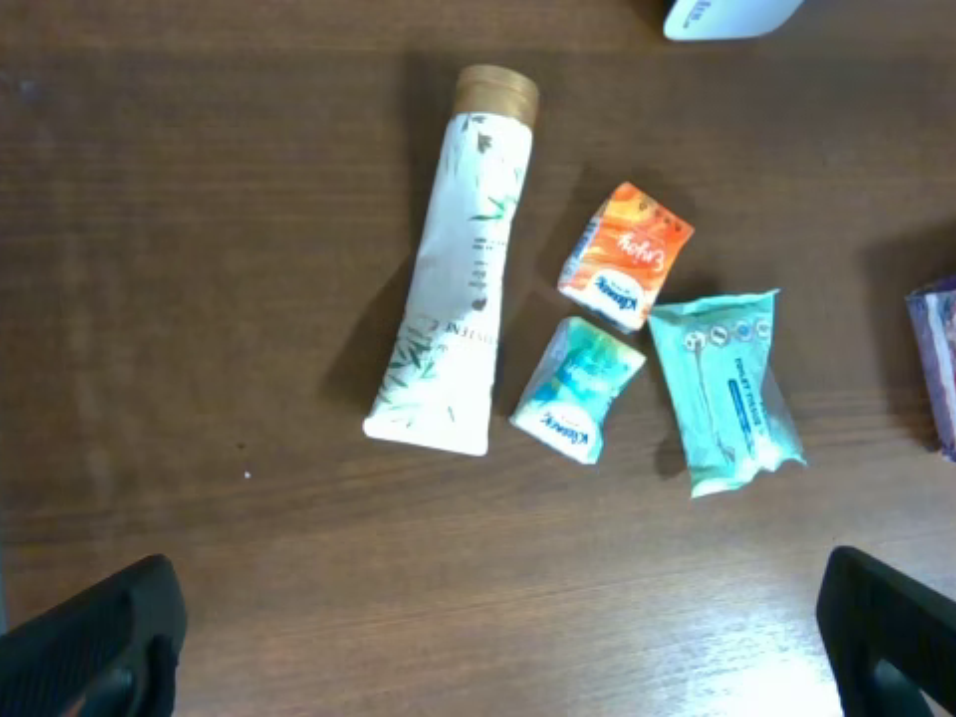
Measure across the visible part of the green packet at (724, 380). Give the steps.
Physical size ≈ 11.7 cm
Edges: (711, 296), (742, 487)
Size in the image = √((742 − 711)² + (487 − 296)²) = 193 px
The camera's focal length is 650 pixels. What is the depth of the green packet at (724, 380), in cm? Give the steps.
Depth = focal length × physical size / size in the image = 650 × 11.7 / 193 = 39.4 cm
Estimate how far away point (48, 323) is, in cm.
34.0
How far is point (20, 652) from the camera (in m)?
0.07
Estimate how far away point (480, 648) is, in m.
0.38
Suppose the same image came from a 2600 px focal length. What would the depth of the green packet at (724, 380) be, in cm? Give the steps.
Depth = focal length × physical size / size in the image = 2600 × 11.7 / 193 = 157.6 cm
